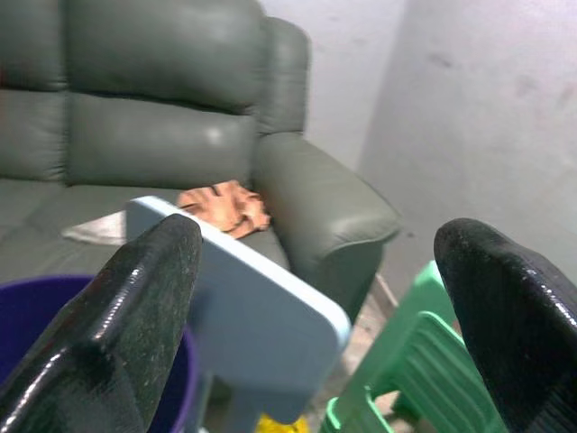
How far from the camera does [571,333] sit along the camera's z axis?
5.7 cm

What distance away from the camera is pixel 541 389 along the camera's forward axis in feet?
0.204

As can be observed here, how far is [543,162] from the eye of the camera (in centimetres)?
78.1

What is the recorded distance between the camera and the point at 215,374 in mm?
491

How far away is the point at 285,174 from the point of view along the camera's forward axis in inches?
36.91

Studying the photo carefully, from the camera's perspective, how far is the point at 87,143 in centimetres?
95.9

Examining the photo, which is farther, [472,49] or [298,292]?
[472,49]

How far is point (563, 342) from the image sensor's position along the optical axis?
0.058 meters

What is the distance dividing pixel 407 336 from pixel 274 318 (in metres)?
0.318

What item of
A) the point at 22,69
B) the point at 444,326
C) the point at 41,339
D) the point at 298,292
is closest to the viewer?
the point at 41,339

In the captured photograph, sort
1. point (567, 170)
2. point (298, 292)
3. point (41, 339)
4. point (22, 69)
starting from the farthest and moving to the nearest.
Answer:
1. point (22, 69)
2. point (567, 170)
3. point (298, 292)
4. point (41, 339)

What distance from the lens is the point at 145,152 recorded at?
98.0 centimetres

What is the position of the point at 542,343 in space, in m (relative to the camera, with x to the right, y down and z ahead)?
(0.043, 0.022, 0.061)

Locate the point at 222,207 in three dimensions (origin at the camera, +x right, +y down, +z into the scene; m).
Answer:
(-0.164, -0.010, 0.908)

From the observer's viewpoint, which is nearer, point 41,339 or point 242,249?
point 41,339

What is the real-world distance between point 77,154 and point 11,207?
0.212m

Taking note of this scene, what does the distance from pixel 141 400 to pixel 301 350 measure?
14.40 inches

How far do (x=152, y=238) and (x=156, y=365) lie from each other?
0.026 meters

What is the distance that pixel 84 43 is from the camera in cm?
92.1

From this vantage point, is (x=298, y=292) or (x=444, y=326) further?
(x=444, y=326)

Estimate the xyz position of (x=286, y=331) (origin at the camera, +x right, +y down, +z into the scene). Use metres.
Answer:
(-0.002, 0.137, 0.415)

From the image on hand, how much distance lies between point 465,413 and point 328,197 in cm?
47.6

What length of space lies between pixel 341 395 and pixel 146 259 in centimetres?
84.4
